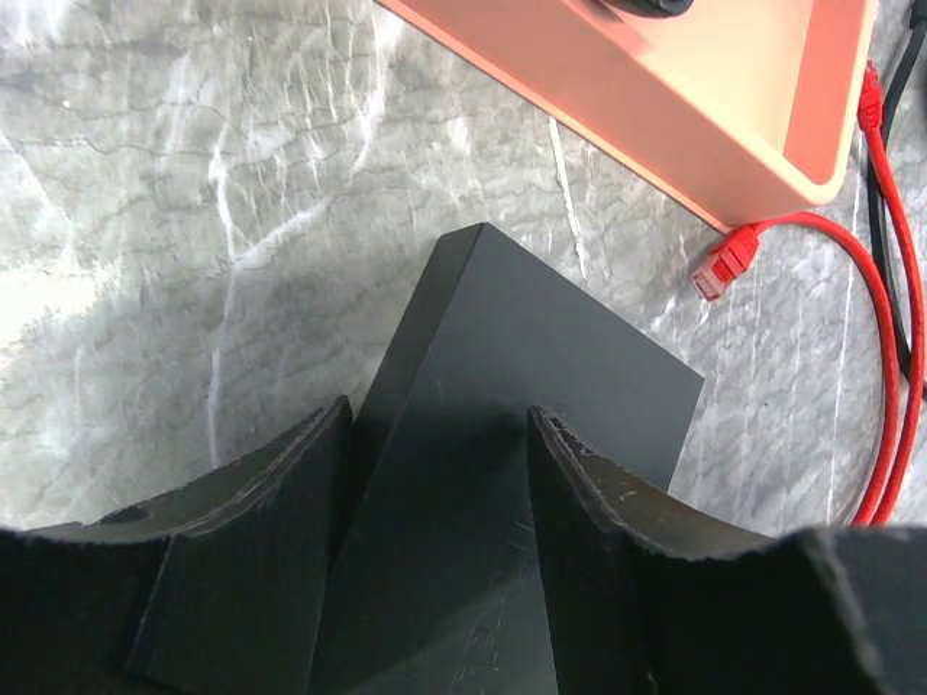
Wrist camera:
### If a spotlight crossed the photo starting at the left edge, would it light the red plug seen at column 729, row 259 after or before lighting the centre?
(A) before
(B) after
(B) after

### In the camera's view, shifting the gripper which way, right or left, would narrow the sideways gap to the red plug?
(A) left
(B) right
(B) right

